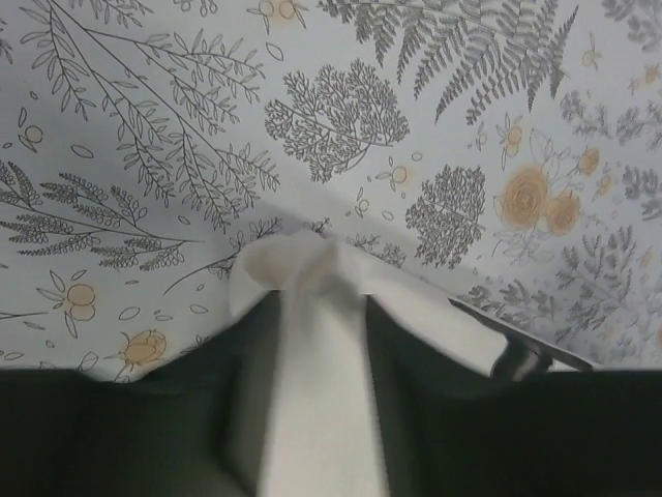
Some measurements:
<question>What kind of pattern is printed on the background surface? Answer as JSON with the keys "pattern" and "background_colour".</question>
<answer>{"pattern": "leaves, ferns and flowers", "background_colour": "pale grey or white"}</answer>
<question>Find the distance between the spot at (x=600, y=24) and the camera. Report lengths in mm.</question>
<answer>238</answer>
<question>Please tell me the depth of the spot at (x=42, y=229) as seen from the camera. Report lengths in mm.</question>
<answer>162</answer>
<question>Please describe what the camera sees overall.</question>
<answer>A plain white item that looks like fabric, with a dark part near its right edge, lies on a pale surface printed with leaves, ferns and yellowish flowers. Two dark, blurry gripper fingers reach in from the bottom corners of the view.</answer>
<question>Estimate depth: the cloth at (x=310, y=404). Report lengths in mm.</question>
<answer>181</answer>
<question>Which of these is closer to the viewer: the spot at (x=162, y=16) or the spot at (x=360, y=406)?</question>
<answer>spot at (x=162, y=16)</answer>
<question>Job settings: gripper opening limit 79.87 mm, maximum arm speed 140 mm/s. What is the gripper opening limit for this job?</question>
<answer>The gripper opening limit for this job is 79.87 mm.</answer>
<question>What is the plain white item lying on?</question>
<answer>The plain white item is lying on a pale surface printed with plants.</answer>
